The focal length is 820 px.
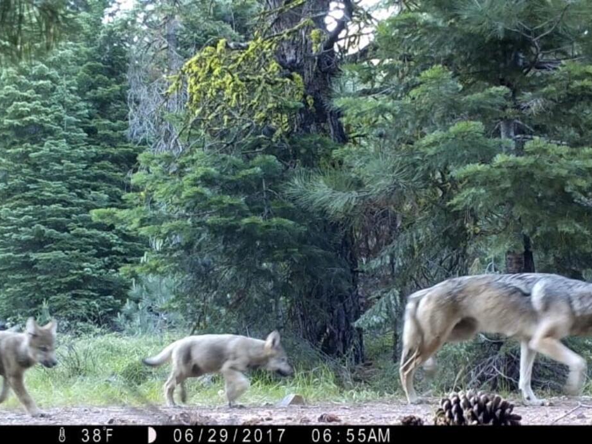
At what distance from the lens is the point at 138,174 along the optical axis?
11409mm

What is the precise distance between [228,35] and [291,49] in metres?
4.25

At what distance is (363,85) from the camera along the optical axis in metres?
11.2

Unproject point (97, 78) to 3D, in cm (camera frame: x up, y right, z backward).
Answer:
(414, -571, -2350)

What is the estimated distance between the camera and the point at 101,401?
742 cm

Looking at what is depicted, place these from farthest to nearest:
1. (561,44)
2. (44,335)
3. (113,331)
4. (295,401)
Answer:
1. (113,331)
2. (561,44)
3. (295,401)
4. (44,335)

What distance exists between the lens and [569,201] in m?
8.45

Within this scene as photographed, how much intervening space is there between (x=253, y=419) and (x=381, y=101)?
4.54 m

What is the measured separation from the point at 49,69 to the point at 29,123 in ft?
5.21

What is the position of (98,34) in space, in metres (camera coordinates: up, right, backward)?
(5.35, -5.65, -23.32)

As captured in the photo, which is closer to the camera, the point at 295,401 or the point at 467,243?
the point at 295,401

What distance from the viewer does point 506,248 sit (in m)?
8.82

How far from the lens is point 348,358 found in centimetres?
1223

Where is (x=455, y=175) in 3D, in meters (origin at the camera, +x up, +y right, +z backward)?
(0.47, 1.60, -8.29)

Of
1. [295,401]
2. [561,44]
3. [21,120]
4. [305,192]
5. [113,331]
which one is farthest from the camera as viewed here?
[21,120]

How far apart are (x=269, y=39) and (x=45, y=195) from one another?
34.5 feet

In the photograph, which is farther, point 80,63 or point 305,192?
point 80,63

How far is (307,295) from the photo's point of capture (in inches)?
473

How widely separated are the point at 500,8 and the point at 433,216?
9.15 ft

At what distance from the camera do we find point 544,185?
320 inches

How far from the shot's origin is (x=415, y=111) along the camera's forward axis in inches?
353

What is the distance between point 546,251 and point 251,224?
12.3ft

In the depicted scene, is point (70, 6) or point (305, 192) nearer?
point (70, 6)
